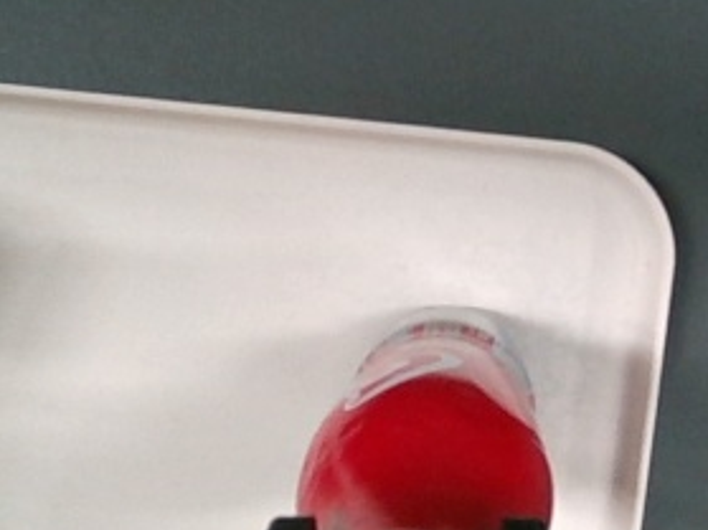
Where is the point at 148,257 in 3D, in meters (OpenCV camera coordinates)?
(-0.066, -0.003, 0.327)

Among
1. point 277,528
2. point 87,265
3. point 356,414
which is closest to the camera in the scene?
point 277,528

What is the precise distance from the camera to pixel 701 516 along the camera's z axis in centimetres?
30.7

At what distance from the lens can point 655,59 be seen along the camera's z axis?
0.30 meters

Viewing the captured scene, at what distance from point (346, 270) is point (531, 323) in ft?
0.20

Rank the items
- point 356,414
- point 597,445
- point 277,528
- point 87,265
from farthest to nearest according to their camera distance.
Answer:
point 87,265
point 597,445
point 356,414
point 277,528

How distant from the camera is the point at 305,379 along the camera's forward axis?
1.057ft

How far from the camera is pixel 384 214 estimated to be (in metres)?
0.31

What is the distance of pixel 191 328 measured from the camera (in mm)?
327

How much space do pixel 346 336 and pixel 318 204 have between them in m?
0.04

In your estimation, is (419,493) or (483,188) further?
(483,188)

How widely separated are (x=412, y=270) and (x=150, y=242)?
86 millimetres

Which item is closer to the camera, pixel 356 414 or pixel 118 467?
pixel 356 414

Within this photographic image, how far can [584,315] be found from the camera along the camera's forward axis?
30.6 centimetres

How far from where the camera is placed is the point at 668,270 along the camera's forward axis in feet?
0.98

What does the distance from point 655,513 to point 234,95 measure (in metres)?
0.19

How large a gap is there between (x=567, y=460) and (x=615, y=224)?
0.253 ft

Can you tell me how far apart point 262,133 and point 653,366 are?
0.14 metres

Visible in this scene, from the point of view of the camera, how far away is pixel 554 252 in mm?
306

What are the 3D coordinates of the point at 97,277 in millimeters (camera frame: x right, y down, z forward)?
(-83, 4, 331)

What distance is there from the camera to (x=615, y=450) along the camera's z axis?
30.7cm

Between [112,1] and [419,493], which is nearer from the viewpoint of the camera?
[419,493]

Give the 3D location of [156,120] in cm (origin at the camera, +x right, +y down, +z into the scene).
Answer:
(-6.3, -4.7, 32.4)
